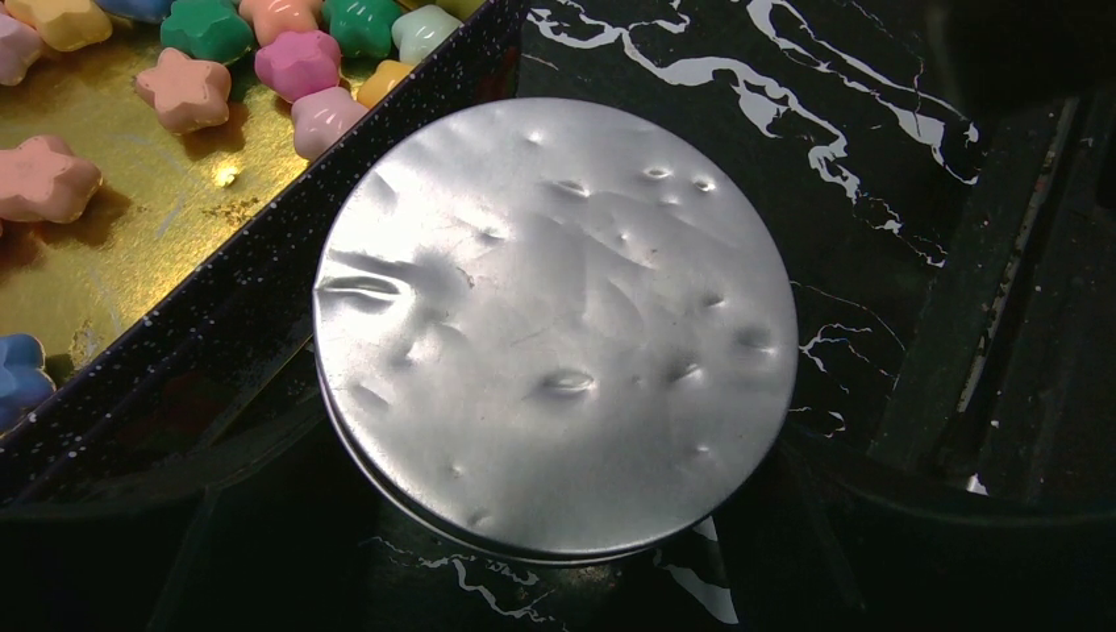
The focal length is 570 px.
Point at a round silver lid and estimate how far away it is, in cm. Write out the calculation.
Location: (556, 342)
Opposite edges: (316, 345), (794, 314)
Span in the image = sqrt((794 - 316)^2 + (345 - 314)^2) = 479 px
Physical span: about 7.9 cm
Distance from the camera = focal length * physical span / span in the image = 570 * 7.9 / 479 = 9.4 cm
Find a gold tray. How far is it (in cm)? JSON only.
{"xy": [91, 270], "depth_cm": 15.1}
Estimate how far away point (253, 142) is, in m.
0.17
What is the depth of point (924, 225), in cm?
19.1
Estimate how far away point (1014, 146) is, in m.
0.21
